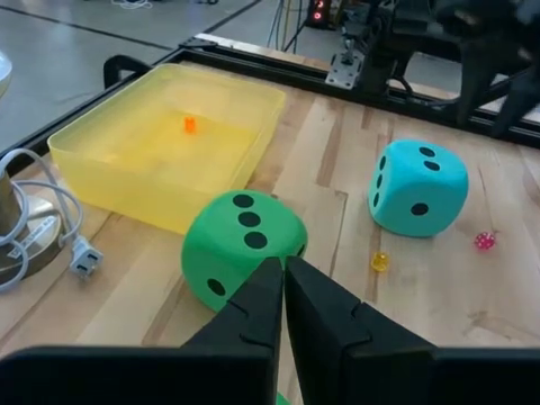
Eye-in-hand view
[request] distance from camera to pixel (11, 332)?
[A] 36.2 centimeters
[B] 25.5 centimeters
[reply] B
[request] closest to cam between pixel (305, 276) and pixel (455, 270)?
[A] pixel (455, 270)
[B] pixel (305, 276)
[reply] B
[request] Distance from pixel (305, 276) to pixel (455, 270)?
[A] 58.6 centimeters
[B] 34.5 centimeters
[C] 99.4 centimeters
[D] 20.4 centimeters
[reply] B
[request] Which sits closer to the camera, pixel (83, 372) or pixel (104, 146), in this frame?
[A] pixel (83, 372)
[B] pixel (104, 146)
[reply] A
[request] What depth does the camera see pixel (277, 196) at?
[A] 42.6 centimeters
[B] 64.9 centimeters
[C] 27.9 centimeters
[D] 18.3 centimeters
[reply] A
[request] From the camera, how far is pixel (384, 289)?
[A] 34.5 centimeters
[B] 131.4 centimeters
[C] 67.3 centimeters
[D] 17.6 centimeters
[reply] A
